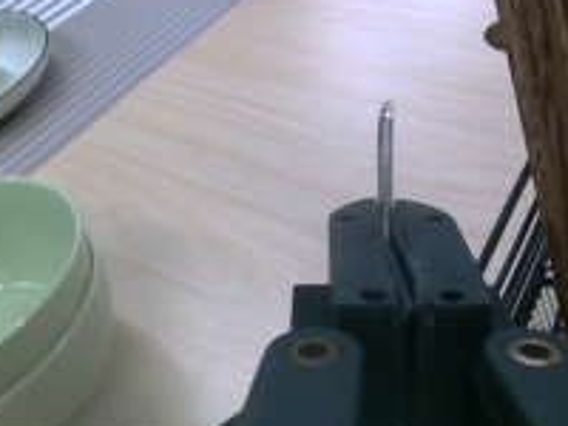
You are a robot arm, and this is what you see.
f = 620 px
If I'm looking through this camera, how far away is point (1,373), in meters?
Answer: 0.228
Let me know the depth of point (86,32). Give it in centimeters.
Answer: 56.6
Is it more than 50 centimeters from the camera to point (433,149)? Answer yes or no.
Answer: No
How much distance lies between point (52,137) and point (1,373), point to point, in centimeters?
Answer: 26.9
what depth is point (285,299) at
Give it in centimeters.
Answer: 32.0
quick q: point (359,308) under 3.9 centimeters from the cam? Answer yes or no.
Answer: No
